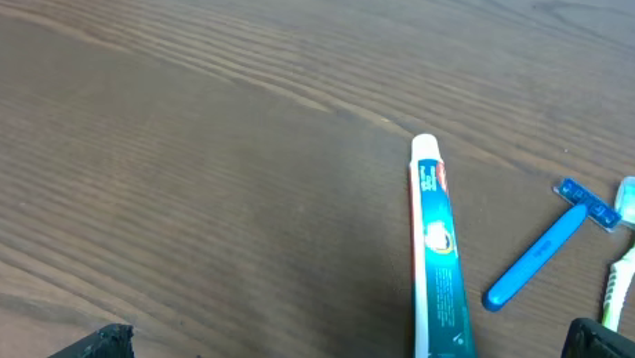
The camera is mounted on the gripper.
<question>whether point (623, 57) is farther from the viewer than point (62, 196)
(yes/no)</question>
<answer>Yes.</answer>
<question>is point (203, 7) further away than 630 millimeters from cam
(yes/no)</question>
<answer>No.</answer>
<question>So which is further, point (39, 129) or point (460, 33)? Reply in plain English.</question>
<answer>point (460, 33)</answer>
